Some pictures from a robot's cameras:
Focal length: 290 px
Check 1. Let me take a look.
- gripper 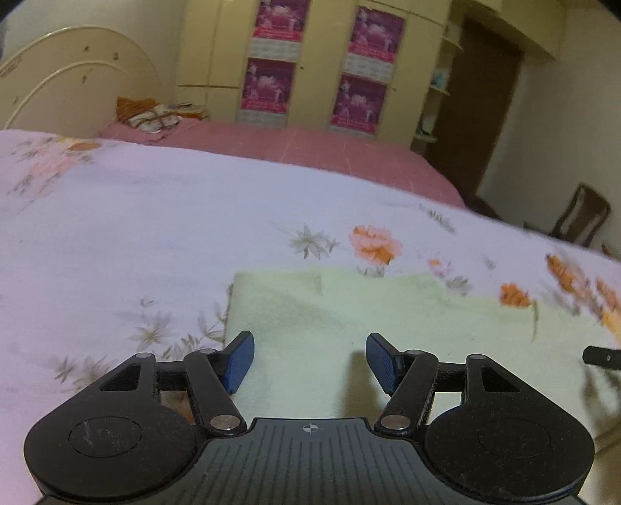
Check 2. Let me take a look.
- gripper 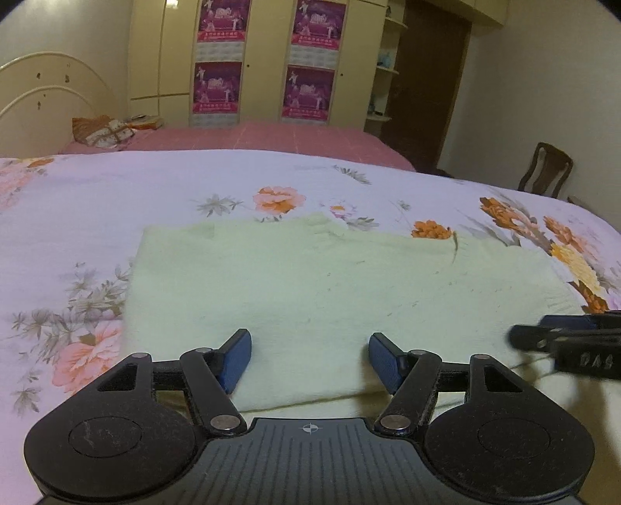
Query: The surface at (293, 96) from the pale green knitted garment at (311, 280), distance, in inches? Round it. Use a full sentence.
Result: The segment joining the surface at (293, 96) and the pale green knitted garment at (311, 280) has a length of 92 inches.
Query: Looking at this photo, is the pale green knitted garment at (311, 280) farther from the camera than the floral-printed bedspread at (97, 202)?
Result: no
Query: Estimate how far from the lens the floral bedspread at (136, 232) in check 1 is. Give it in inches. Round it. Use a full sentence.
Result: The camera depth at the floral bedspread at (136, 232) in check 1 is 8 inches.
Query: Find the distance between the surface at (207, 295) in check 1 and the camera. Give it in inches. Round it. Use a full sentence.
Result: The distance from the camera to the surface at (207, 295) in check 1 comes out to 7 inches.
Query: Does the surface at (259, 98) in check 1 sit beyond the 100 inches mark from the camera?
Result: no
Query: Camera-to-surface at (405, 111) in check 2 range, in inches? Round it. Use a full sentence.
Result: The surface at (405, 111) in check 2 lies at roughly 105 inches from the camera.
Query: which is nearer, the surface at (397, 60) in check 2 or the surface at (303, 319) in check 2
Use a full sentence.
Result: For the surface at (397, 60) in check 2 versus the surface at (303, 319) in check 2, closer to the camera is the surface at (303, 319) in check 2.
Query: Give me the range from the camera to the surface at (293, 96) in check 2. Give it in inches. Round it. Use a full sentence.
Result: The image puts the surface at (293, 96) in check 2 at a depth of 81 inches.
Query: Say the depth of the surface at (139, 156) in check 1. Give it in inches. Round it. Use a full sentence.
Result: The estimated depth of the surface at (139, 156) in check 1 from the camera is 12 inches.
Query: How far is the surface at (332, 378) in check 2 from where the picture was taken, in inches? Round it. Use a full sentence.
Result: The estimated depth of the surface at (332, 378) in check 2 from the camera is 5 inches.
